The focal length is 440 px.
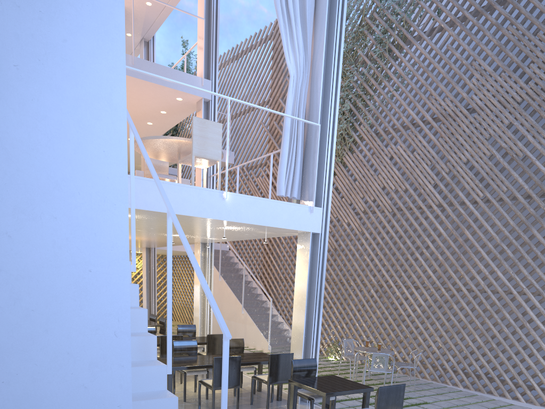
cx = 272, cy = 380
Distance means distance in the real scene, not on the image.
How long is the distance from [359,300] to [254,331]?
4.63ft

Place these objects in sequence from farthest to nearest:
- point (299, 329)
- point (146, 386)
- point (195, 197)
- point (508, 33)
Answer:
point (508, 33)
point (299, 329)
point (195, 197)
point (146, 386)

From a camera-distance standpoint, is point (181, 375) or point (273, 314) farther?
point (273, 314)

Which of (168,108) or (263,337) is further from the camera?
(263,337)

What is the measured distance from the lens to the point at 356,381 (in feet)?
13.5

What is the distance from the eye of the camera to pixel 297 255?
3.14 m

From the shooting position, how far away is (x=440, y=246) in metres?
4.17

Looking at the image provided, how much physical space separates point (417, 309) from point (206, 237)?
218cm

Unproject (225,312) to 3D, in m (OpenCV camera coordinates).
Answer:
(-0.65, -0.95, 6.13)

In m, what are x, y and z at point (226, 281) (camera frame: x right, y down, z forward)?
(-0.65, -1.39, 6.15)

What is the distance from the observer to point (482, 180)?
387cm

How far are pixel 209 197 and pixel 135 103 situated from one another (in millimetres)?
2758

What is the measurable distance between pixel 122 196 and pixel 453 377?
162 inches

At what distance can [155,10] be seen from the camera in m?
4.88

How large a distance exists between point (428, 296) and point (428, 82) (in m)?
3.19

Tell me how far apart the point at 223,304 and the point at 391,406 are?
4310 millimetres

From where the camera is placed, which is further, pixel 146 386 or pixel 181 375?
pixel 181 375

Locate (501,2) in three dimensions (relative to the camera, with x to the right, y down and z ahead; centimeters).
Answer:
(192, -316, 366)

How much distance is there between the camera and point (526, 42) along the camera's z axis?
344cm

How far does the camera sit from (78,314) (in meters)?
0.58

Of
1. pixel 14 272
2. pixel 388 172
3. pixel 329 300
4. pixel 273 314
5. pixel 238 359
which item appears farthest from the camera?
pixel 273 314

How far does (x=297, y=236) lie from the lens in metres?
5.65

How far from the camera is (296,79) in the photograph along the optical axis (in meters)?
2.83
